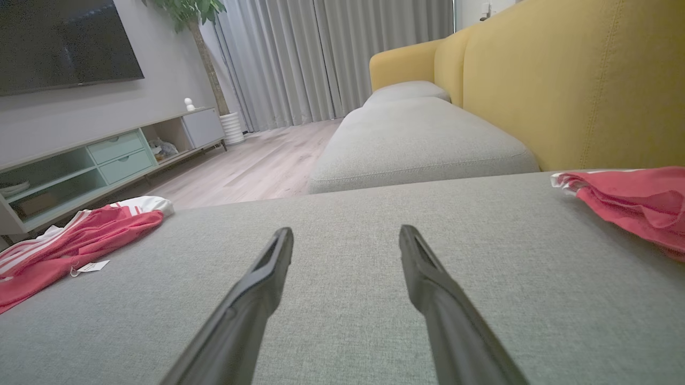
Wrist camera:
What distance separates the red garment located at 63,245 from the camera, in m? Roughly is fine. Approx. 0.39 m.
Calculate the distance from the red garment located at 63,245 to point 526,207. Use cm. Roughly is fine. Approx. 65 cm.
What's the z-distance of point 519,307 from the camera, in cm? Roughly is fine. Approx. 19 cm.
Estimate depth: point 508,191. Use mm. Approx. 354 mm.
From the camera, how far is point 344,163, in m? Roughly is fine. Approx. 0.69 m.
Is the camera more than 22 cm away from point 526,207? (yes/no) Yes.
